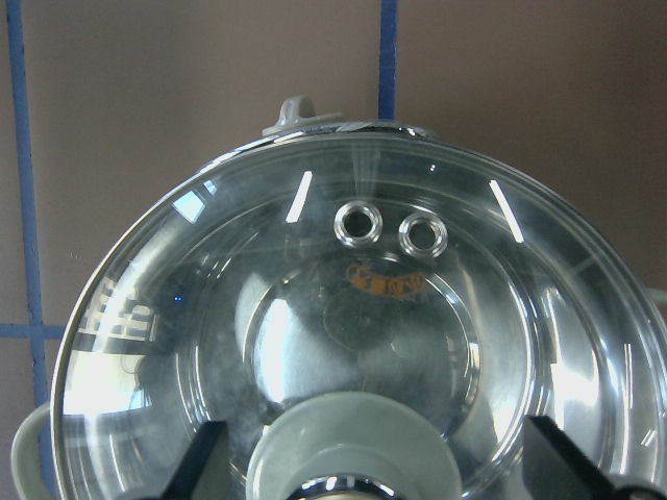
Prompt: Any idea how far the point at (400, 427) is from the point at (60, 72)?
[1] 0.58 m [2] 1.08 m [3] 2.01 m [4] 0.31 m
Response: 4

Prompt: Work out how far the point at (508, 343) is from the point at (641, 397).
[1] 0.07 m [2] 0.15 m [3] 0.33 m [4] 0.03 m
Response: 1

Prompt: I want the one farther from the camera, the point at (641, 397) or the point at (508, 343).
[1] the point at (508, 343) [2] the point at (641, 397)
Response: 1

